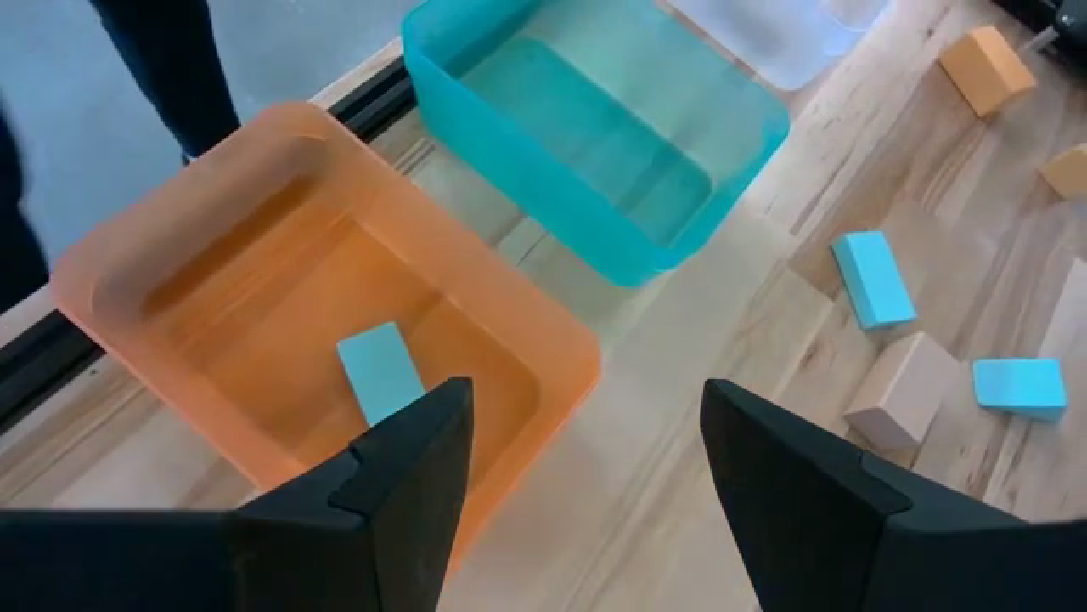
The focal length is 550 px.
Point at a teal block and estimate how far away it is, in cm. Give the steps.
Pixel: (880, 300)
Endpoints: (855, 233), (890, 325)
Apparent size = sqrt((890 - 855)^2 + (325 - 233)^2) = 98 px
True size ≈ 6.2 cm
Depth = focal length * true size / apparent size = 550 * 6.2 / 98 = 34.8 cm
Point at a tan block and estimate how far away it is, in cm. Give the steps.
Pixel: (991, 75)
Endpoints: (964, 38), (1008, 100)
Apparent size = sqrt((1008 - 964)^2 + (100 - 38)^2) = 76 px
True size ≈ 6.0 cm
Depth = focal length * true size / apparent size = 550 * 6.0 / 76 = 43.4 cm
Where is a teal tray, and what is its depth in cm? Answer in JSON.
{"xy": [617, 128], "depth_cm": 35.5}
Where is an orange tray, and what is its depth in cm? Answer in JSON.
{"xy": [289, 249], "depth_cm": 28.6}
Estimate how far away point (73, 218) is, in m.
1.110
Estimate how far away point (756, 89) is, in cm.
30.0
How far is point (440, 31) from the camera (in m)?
0.296
